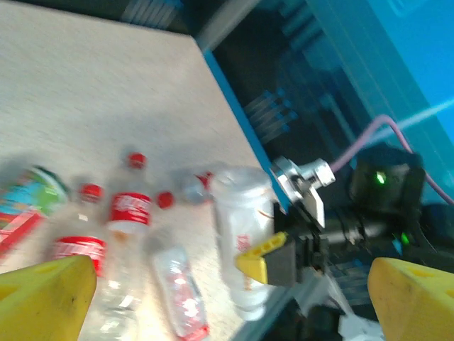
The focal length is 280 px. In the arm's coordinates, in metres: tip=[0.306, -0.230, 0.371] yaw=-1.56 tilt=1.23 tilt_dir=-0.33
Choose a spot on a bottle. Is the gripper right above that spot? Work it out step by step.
Bottle: at (183, 301)
Spot straight below the gripper: (14, 334)
Error right in the image ≈ 0.191 m
Error up in the image ≈ 0.054 m
Image right, in the arm's axes = (cos(yaw), sin(yaw)) = (cos(-1.56), sin(-1.56)) = (0.011, -1.000)
Image up, in the arm's axes = (-sin(yaw), cos(yaw)) = (1.000, 0.011)
Move = error right · image right + error up · image up = 0.191 · (0.011, -1.000) + 0.054 · (1.000, 0.011) = (0.056, -0.190) m
Goal = tip + move = (0.306, -0.230) + (0.056, -0.190) = (0.362, -0.420) m
Distance to move = √(0.056² + (-0.190)²) = 0.198 m
Lined up (within 0.02 m)? 0.198 ≥ 0.02, so no
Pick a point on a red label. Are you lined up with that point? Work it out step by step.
Red label: at (130, 206)
Spot straight below the gripper: (14, 334)
Error right in the image ≈ 0.070 m
Error up in the image ≈ 0.164 m
Image right, in the arm's axes = (cos(yaw), sin(yaw)) = (cos(-1.56), sin(-1.56)) = (0.011, -1.000)
Image up, in the arm's axes = (-sin(yaw), cos(yaw)) = (1.000, 0.011)
Move = error right · image right + error up · image up = 0.070 · (0.011, -1.000) + 0.164 · (1.000, 0.011) = (0.165, -0.068) m
Goal = tip + move = (0.306, -0.230) + (0.165, -0.068) = (0.471, -0.298) m
Distance to move = √(0.165² + (-0.068)²) = 0.178 m
Lined up (within 0.02 m)? 0.178 ≥ 0.02, so no
